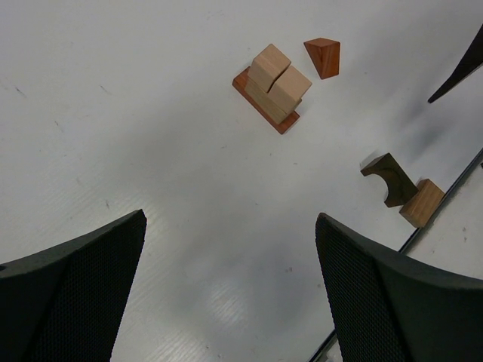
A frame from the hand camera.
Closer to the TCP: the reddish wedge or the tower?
The tower
